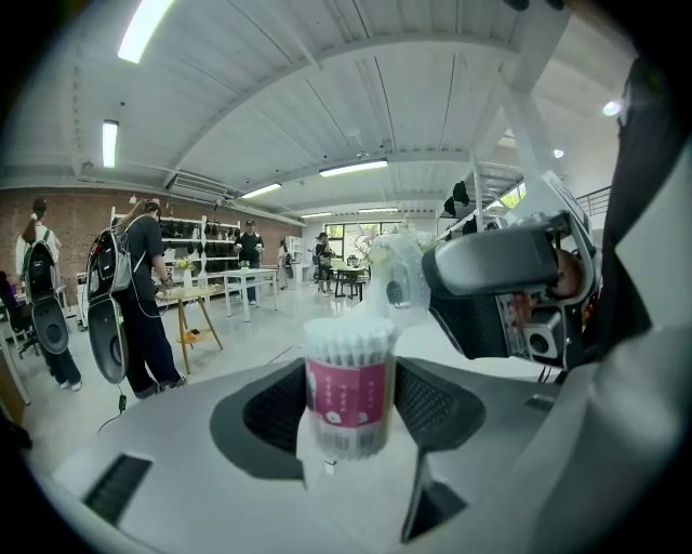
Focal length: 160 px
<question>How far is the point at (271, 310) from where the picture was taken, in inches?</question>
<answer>116.6 in</answer>
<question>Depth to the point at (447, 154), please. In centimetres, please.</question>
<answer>203.5 cm</answer>
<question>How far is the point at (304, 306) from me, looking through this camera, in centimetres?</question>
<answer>324.4 cm</answer>
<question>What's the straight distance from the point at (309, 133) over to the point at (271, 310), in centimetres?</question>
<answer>308.2 cm</answer>
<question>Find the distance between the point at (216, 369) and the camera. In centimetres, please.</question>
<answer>115.0 cm</answer>
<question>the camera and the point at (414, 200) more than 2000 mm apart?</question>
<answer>yep</answer>
